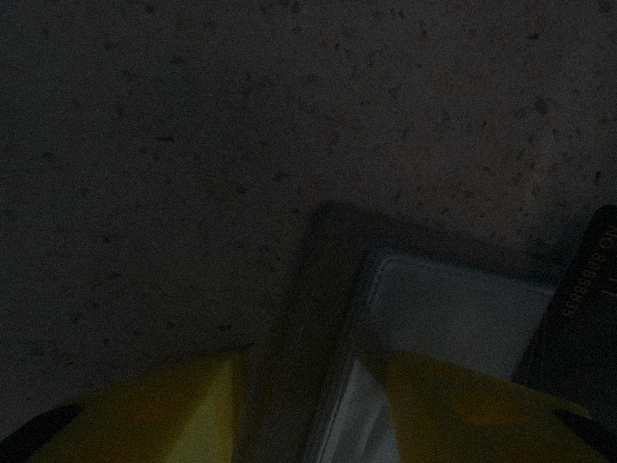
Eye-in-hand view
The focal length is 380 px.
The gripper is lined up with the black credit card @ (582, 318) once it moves 6.6 cm right and 1.2 cm up.
